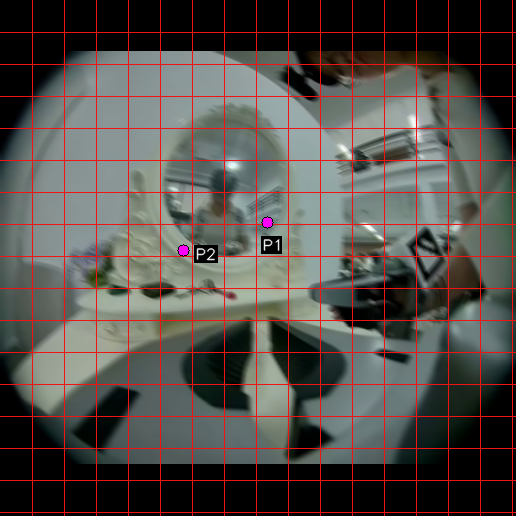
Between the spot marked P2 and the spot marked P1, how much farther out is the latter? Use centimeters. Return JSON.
{"value_cm": 18.7}
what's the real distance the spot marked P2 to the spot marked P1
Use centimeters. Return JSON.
{"value_cm": 32.4}
